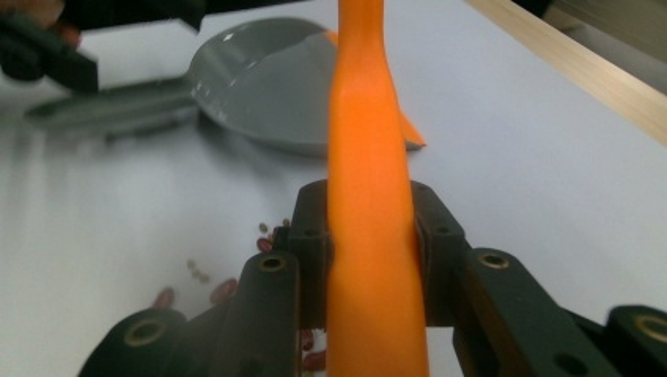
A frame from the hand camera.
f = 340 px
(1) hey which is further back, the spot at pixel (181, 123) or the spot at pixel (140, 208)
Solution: spot at pixel (181, 123)
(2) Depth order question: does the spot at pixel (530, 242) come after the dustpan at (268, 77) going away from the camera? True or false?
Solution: false
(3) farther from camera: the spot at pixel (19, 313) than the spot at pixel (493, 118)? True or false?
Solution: false
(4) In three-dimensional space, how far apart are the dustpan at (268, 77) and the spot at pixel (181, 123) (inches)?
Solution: 3.4
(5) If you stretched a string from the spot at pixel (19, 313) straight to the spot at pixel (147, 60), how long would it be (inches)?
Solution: 9.4
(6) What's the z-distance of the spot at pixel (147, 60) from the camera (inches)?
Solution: 12.8
